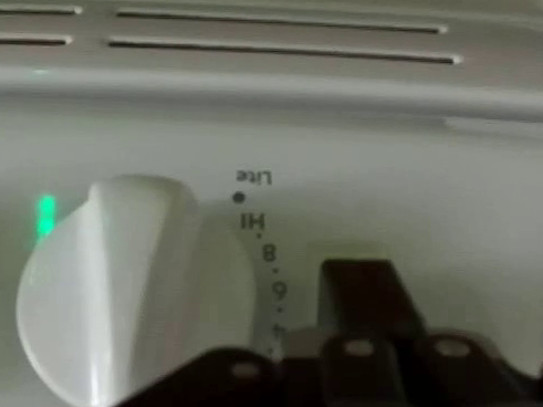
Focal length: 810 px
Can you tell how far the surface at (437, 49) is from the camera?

0.264 metres

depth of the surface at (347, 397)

0.111 metres

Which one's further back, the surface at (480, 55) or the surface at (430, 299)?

the surface at (480, 55)

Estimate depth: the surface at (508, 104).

0.239 metres

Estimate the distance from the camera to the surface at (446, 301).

0.185 metres

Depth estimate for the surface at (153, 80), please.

0.230 metres

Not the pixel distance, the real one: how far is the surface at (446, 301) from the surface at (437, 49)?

0.106 metres

